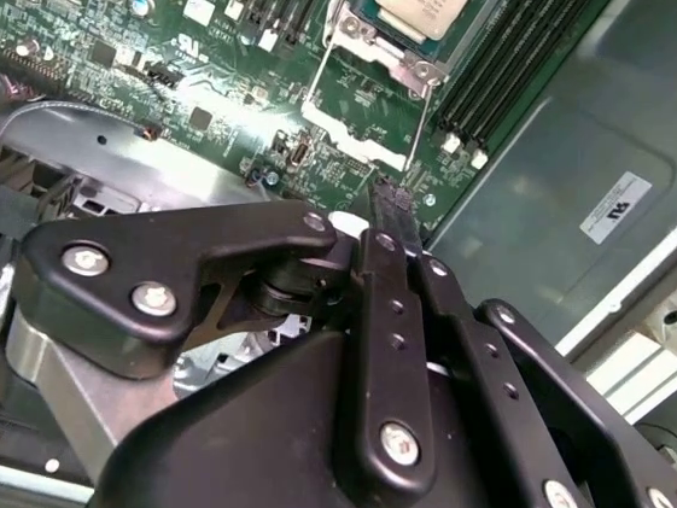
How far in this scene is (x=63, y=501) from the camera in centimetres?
21.1

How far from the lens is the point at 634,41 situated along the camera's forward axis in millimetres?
226

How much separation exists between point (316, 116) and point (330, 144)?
6.1 cm

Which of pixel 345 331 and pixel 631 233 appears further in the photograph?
pixel 631 233

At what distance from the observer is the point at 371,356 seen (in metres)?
0.08

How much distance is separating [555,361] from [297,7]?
212mm

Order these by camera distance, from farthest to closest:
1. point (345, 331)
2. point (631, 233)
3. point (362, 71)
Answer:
point (362, 71) → point (631, 233) → point (345, 331)

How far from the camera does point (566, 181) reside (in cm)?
22.6

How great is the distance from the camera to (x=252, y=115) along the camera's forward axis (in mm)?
274

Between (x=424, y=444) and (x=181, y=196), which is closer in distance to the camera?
(x=424, y=444)

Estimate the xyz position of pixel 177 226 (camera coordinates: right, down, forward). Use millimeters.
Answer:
(-30, -5, 91)

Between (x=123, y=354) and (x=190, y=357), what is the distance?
202 mm

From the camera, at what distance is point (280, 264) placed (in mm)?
108

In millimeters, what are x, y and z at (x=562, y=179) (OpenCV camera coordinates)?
(109, -36, 229)

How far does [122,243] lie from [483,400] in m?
0.07

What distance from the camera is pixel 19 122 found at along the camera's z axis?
11.09 inches

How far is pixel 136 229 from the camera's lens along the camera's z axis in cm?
8.4

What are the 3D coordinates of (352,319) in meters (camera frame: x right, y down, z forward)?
(0.003, 0.013, 0.096)

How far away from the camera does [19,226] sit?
22.0 centimetres

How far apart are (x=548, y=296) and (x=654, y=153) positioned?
2.77 inches

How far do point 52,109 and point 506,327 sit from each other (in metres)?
0.28

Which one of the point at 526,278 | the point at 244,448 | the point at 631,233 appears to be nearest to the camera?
the point at 244,448

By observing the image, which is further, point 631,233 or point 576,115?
point 576,115
